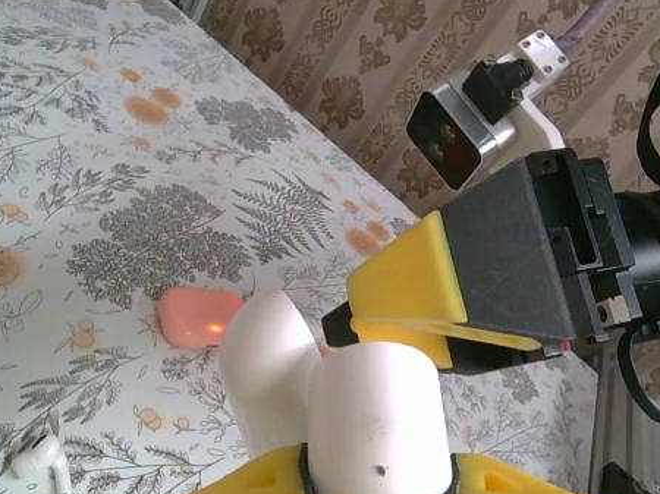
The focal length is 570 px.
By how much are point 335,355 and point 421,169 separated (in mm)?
674

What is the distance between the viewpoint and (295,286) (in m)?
0.479

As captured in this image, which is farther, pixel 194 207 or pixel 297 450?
pixel 194 207

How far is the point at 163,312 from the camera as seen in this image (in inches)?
14.59

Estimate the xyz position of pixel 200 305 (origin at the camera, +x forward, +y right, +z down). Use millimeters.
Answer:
(377, -84, 38)

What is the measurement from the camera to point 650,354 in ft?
2.226

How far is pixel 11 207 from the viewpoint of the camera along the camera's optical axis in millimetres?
385

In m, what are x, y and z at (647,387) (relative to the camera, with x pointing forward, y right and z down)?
(0.692, 0.406, 0.180)

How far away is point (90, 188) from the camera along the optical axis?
0.435 metres

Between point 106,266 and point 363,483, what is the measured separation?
354 millimetres

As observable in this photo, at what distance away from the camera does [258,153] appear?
600 millimetres

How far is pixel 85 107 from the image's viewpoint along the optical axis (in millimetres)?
501

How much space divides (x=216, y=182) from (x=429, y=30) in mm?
333

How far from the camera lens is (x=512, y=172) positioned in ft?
0.579

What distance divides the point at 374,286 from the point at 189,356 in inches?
8.94

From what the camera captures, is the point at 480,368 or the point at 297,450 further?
the point at 480,368

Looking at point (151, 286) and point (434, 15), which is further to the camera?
point (434, 15)

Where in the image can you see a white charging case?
(374,422)
